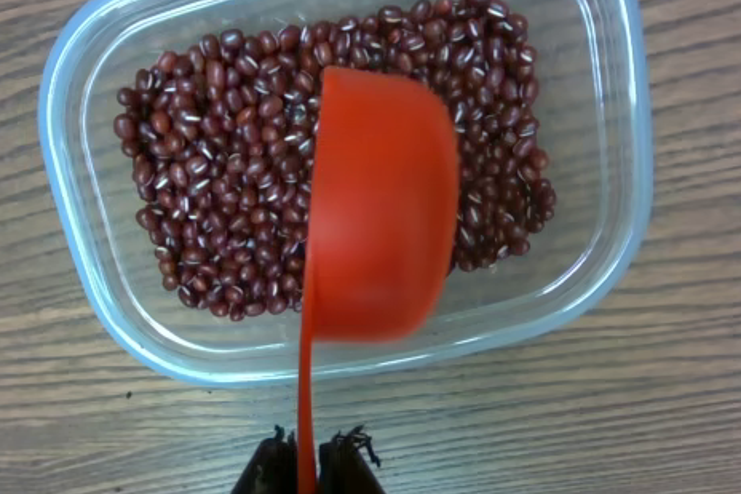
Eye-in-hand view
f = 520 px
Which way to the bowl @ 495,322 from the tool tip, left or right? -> right
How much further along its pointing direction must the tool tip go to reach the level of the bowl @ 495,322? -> 2.2 in
